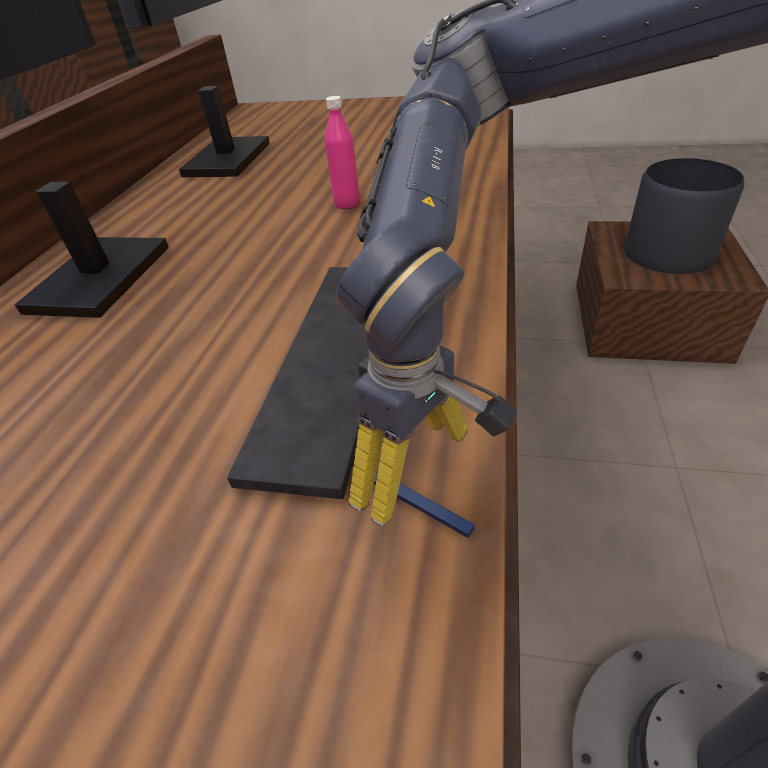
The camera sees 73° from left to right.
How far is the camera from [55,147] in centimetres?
124.3

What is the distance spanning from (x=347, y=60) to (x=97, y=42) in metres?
1.531

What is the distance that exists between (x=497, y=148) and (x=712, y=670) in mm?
1396

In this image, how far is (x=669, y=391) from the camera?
1778mm

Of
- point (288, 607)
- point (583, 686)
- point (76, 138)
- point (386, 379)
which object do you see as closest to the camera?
point (386, 379)

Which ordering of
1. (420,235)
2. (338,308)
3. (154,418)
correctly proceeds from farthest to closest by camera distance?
1. (338,308)
2. (154,418)
3. (420,235)

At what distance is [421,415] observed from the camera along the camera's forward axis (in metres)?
0.483

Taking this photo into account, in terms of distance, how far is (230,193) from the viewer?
1.410 m

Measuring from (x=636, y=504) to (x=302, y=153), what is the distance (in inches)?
56.40

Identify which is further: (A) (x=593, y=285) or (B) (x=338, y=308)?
(A) (x=593, y=285)

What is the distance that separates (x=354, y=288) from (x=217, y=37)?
2041 mm

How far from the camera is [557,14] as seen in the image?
0.478 m

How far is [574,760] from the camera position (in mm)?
1009

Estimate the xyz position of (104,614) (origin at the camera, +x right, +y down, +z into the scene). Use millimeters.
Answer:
(-300, 247, 557)

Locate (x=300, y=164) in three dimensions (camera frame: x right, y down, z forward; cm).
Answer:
(-24.6, -64.7, 153.2)

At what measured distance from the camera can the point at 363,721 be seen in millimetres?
464

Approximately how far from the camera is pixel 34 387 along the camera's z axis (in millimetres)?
855

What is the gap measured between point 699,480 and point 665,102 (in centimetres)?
282.2

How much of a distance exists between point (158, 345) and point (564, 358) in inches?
58.66

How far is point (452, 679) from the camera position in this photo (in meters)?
0.483

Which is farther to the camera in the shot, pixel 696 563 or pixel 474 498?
pixel 696 563

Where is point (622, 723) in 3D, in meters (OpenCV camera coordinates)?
(0.481, 0.684, 1.047)

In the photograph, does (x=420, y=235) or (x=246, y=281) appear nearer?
(x=420, y=235)
